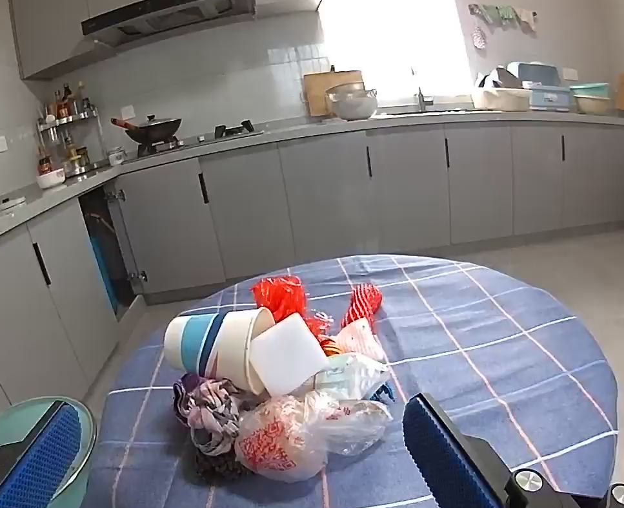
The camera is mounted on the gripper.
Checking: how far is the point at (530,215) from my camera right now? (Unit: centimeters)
About 213.1 centimeters.
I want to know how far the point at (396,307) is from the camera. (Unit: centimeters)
That's 54.4 centimeters.
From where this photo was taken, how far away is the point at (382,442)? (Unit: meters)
Around 0.320 meters.
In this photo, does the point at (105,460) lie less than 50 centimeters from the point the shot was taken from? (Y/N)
Y.
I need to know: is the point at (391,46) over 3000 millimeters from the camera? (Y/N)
N.
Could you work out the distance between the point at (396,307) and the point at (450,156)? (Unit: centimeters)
Just about 165.0 centimeters.
